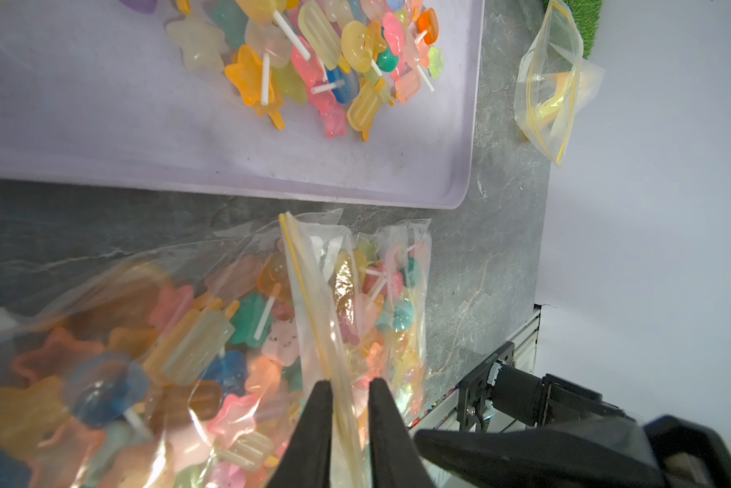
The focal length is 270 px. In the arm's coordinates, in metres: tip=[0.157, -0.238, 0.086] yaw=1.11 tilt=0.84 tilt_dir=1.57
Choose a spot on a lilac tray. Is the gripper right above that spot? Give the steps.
Lilac tray: at (79, 102)
Where the gripper would land: (274, 347)
Gap right in the picture: about -0.057 m
Gap up in the picture: about 0.094 m
Picture right, in the arm's axes = (cos(yaw), sin(yaw)) = (cos(1.11), sin(1.11)) = (0.445, 0.896)
Picture up, in the arm's axes = (-sin(yaw), cos(yaw)) = (-0.896, 0.445)
Move = gap right * picture right + gap up * picture up = -0.057 * (0.445, 0.896) + 0.094 * (-0.896, 0.445) = (-0.110, -0.009) m
Goal = tip + move = (0.157, -0.238) + (-0.110, -0.009) = (0.047, -0.247) m
Length of the move = sqrt((-0.110)^2 + (-0.009)^2) = 0.110 m
Lined up (within 0.02 m)? 0.110 >= 0.02, so no
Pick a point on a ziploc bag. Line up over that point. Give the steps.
Ziploc bag: at (559, 80)
Where the gripper would land: (274, 347)
Gap right in the picture: about 0.381 m
Gap up in the picture: about 0.202 m
Picture right, in the arm's axes = (cos(yaw), sin(yaw)) = (cos(1.11), sin(1.11)) = (0.445, 0.896)
Picture up, in the arm's axes = (-sin(yaw), cos(yaw)) = (-0.896, 0.445)
Move = gap right * picture right + gap up * picture up = 0.381 * (0.445, 0.896) + 0.202 * (-0.896, 0.445) = (-0.011, 0.431) m
Goal = tip + move = (0.157, -0.238) + (-0.011, 0.431) = (0.146, 0.193) m
Length of the move = sqrt((-0.011)^2 + 0.431^2) = 0.431 m
Lined up before moving (within 0.02 m)? 0.431 >= 0.02, so no
